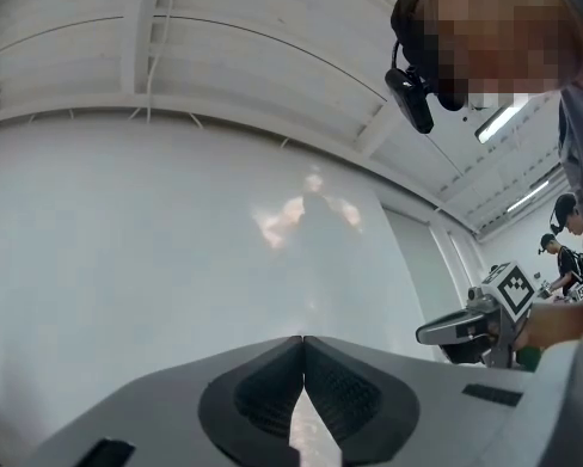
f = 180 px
[request] What's the camera's distance to point 257,92?
[reply] 1.40m
[request] What's the camera's distance to point 212,92?
[reply] 1.30m
[request] What's the camera's distance to point 287,104?
[reply] 1.54m
[request] What's the camera's distance to point 185,349?
[reply] 0.54m
[request] What's the camera's distance to point 396,140?
[reply] 1.94m
[request] What's the camera's distance to point 272,245?
[reply] 0.97m
[request] Please tell me the depth of point 363,169 as seen from the camera.
[reply] 2.11m
